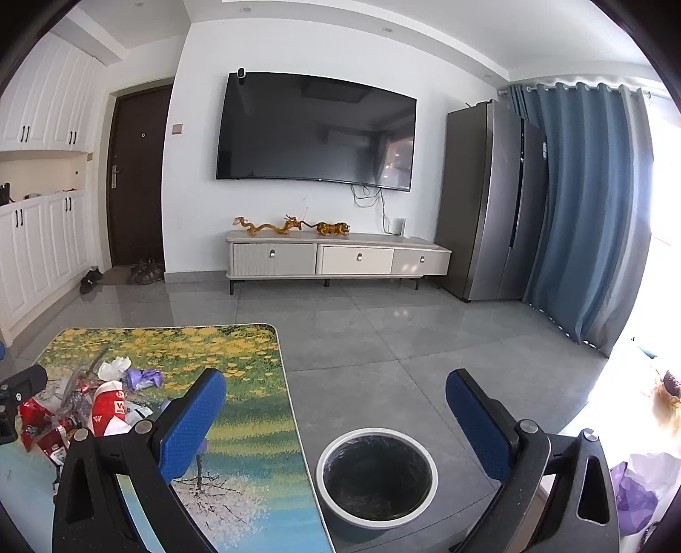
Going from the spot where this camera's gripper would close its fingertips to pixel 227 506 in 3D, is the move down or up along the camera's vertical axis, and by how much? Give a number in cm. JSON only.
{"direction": "down", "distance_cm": 18.4}

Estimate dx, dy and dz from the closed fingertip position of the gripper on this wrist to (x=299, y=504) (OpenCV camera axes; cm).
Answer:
(-3.9, 18.2, 7.9)

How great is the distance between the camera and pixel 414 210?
223.2 centimetres

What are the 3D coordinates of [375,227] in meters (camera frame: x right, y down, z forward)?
(0.340, -0.600, 2.204)

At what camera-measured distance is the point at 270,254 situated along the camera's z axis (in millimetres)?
1749

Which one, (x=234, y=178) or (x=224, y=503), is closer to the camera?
(x=224, y=503)

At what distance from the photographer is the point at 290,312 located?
1.630 meters

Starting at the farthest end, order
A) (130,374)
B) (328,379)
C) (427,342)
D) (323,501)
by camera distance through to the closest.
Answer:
(427,342) > (328,379) > (323,501) > (130,374)

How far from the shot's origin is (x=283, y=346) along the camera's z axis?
1.280 metres

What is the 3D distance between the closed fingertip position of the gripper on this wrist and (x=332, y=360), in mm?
1120

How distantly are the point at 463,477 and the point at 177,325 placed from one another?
1586 millimetres

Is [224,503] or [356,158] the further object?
[356,158]

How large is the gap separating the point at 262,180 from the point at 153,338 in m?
1.662

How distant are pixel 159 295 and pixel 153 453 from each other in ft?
6.718

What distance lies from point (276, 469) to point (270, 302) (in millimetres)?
1538

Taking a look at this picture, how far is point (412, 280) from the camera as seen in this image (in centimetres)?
237.5

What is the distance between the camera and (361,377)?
44.15 inches

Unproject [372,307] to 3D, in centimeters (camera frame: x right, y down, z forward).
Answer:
(25.0, 7.7, 179.6)

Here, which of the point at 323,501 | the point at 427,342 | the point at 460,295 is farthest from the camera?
the point at 460,295

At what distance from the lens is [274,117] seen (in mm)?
1567

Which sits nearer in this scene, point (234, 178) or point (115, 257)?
point (234, 178)

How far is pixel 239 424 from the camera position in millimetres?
303

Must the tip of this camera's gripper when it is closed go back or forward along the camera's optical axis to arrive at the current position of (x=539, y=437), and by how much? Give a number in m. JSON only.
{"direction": "back", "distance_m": 0.077}

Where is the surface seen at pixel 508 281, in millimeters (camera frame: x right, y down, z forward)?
(1589, -136, 2045)

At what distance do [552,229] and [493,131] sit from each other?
104.2 centimetres

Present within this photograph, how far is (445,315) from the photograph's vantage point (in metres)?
1.776

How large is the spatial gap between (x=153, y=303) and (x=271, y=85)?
182.1 centimetres
